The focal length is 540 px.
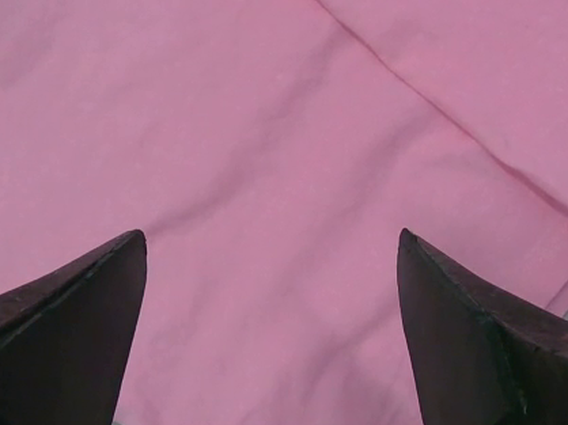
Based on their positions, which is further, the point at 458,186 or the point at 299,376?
the point at 299,376

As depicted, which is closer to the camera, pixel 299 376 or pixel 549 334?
pixel 549 334

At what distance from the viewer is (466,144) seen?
27.4 cm

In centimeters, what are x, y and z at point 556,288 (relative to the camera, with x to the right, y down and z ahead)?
(13.6, 3.8, 26.8)

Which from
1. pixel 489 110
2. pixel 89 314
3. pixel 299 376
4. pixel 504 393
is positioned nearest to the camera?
pixel 504 393

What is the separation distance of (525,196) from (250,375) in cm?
17.6

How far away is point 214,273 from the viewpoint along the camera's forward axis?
11.93 inches

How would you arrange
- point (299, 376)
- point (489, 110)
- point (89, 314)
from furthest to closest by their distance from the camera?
point (299, 376) → point (489, 110) → point (89, 314)

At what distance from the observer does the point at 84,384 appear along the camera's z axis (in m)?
0.109

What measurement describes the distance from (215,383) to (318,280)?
0.084 m

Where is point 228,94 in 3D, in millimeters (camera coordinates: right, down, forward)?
(-31, -66, 295)

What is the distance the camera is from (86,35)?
31.0 cm

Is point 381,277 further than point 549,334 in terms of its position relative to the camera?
Yes

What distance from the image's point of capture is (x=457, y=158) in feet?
0.902

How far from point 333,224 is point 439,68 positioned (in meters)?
0.099

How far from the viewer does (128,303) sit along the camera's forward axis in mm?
136

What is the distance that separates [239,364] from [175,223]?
0.285 ft

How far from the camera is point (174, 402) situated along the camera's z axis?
314mm

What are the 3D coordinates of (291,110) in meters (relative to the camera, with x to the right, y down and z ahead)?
(0.004, -0.056, 0.289)

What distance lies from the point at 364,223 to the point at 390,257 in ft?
0.073

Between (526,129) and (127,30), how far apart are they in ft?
0.743

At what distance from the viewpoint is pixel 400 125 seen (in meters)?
0.279

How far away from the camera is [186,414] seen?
0.313m
